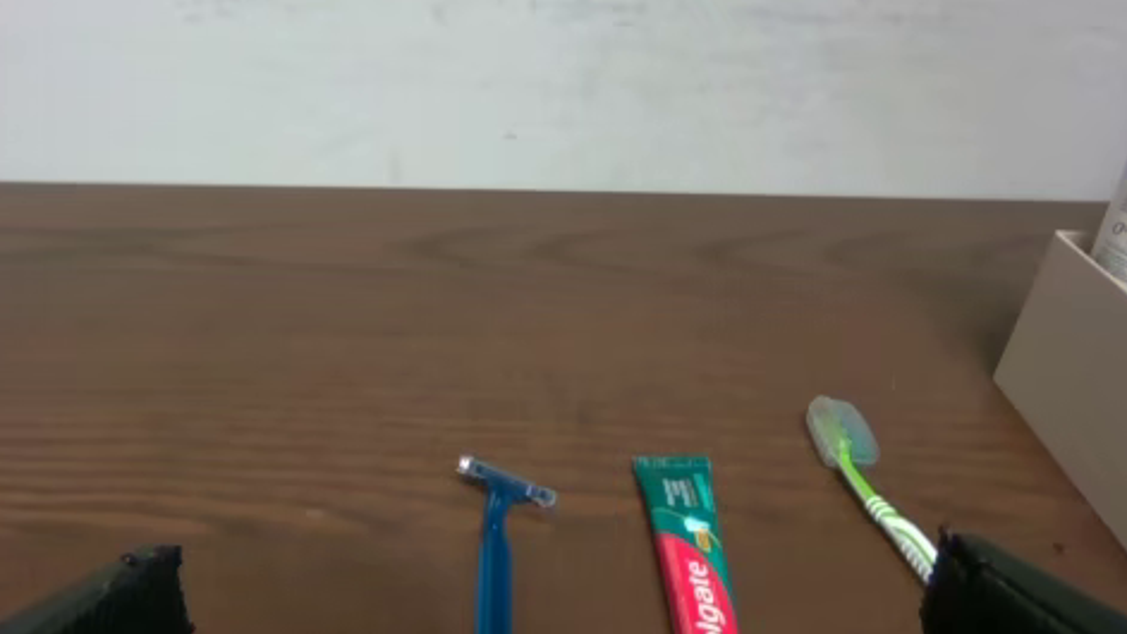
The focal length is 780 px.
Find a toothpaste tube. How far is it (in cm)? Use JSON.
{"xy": [671, 474], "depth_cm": 34.2}
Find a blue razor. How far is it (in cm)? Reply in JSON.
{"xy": [506, 486], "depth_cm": 33.9}
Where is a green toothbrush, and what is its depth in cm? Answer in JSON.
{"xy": [841, 434], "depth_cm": 36.7}
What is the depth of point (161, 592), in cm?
8.9
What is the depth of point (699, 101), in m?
0.593
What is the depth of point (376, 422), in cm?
37.8
